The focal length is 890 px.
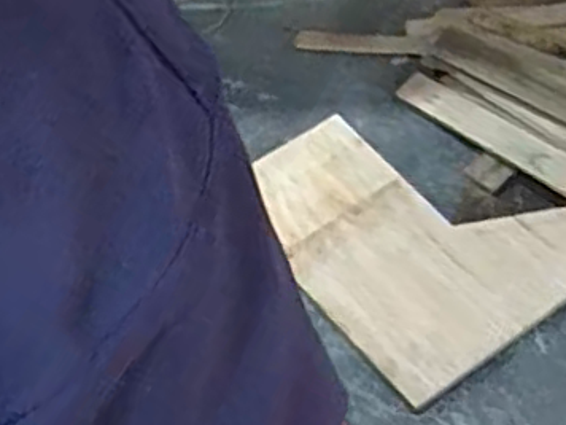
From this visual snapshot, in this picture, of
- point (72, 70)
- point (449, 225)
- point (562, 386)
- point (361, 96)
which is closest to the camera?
point (72, 70)

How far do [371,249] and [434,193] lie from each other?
0.605ft

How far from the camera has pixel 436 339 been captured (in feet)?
4.631

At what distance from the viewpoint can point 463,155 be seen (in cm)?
161.8

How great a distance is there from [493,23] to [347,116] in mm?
332

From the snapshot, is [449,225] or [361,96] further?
[361,96]

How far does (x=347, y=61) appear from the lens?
1861 millimetres

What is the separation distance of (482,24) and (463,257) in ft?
1.650

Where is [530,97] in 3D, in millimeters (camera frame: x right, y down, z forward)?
(447, -208, 1599)

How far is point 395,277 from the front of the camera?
4.889 feet

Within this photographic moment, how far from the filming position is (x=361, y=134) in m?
1.728

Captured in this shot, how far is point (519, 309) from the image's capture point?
4.609ft

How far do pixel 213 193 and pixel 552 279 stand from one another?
130.1 cm

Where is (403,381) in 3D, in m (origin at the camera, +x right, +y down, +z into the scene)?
(0.188, 0.264, 1.375)

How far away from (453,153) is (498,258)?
0.821ft

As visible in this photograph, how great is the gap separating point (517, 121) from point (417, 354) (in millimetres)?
483

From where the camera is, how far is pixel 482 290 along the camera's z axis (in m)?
1.441

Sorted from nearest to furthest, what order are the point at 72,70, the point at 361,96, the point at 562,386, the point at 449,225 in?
the point at 72,70 → the point at 562,386 → the point at 449,225 → the point at 361,96

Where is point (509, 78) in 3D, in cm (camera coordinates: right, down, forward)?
(41.9, -24.7, 164.0)

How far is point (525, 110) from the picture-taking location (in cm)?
160.7

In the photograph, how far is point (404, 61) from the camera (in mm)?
1777

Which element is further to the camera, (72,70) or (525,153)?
(525,153)

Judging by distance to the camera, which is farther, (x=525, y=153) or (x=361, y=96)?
(x=361, y=96)
